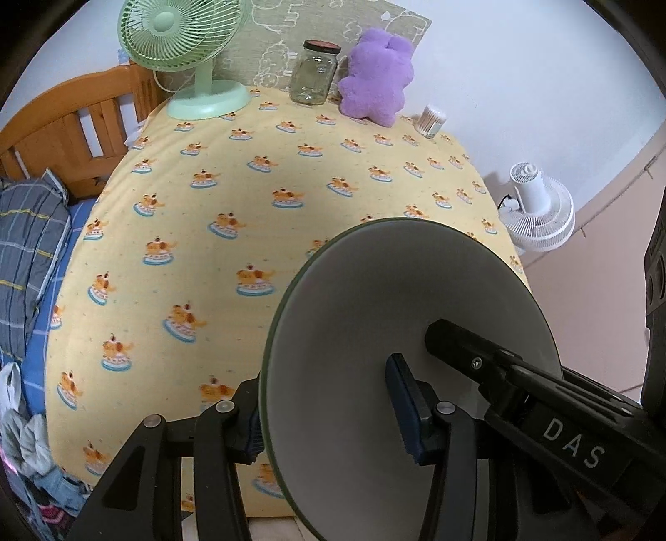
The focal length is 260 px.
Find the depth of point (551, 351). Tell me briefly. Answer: Maybe 8.5cm.
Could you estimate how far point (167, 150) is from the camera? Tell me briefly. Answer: Estimated at 27.8cm.
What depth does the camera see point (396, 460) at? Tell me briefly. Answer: Close to 10.3cm.
